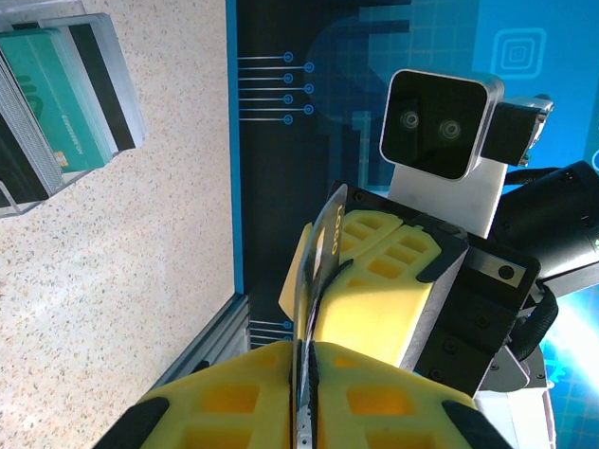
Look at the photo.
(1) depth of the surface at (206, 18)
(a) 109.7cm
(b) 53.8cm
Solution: b
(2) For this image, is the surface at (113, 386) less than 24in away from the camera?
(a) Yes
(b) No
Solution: a
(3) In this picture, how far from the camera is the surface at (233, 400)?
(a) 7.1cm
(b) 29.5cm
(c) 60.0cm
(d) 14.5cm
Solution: a
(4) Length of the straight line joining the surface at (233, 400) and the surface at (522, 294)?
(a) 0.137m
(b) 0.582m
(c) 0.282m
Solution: a
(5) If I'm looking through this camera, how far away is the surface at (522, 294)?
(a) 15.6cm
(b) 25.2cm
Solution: a
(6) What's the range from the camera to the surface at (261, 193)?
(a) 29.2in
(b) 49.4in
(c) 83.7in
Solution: a
